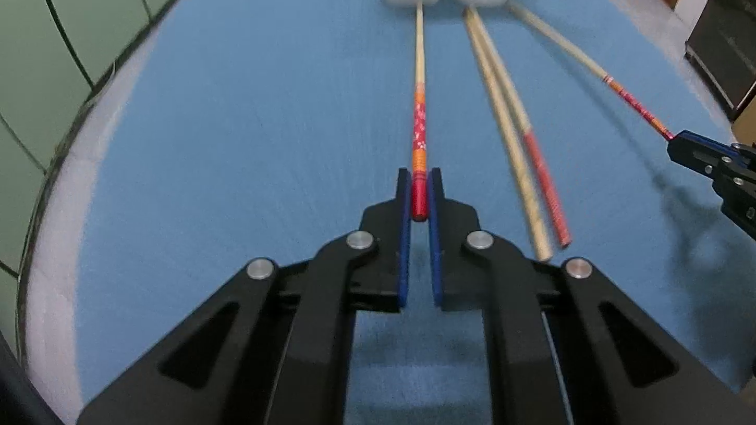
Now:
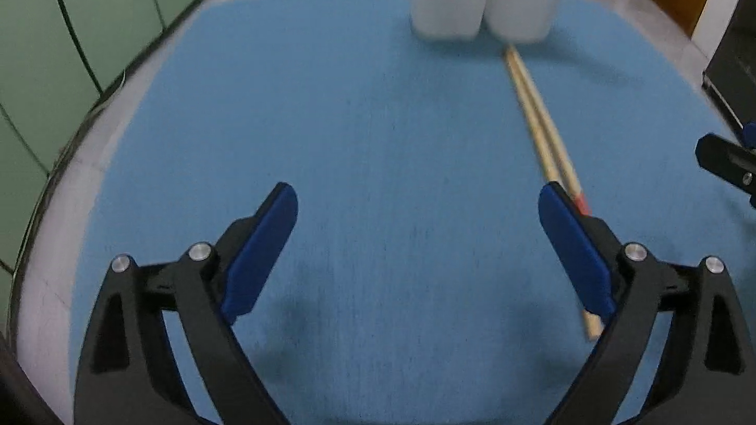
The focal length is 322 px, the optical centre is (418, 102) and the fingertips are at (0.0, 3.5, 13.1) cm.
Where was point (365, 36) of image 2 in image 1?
[337, 9]
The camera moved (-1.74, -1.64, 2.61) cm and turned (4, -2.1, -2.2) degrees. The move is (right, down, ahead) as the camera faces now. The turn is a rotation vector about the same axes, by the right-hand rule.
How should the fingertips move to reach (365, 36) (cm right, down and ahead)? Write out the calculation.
In image 1: (337, 9)
Lens distortion: too large to triangulate
Depth by eye: about 28.7 cm
Right of the camera: about -4.9 cm
Down from the camera: about -6.1 cm
Offset = (right, down, depth) - fingertips = (-4.9, -6.1, 28.7) - (0.0, 3.5, 13.1) = (-4.9, -9.6, 15.6) cm
If I closed now, would that point be between the fingertips? no
